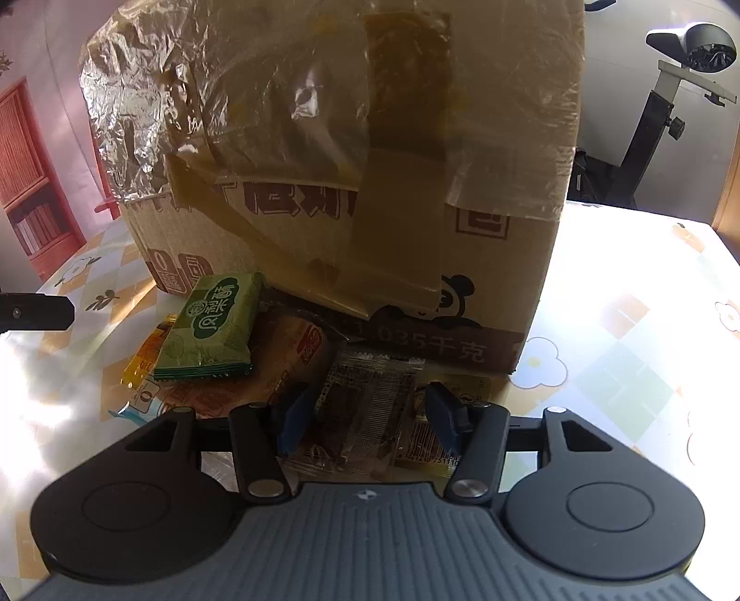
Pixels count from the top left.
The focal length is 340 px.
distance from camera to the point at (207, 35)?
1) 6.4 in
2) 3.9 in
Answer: 2
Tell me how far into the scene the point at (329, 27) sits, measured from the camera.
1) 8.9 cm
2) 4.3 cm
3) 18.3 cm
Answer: 1
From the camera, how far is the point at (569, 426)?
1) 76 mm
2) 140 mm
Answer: 1
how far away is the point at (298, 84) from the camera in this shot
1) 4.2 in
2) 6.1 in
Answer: 1
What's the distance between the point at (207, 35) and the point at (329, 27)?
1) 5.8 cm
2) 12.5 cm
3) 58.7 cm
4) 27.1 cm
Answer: 1
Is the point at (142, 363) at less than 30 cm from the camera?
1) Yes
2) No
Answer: 1
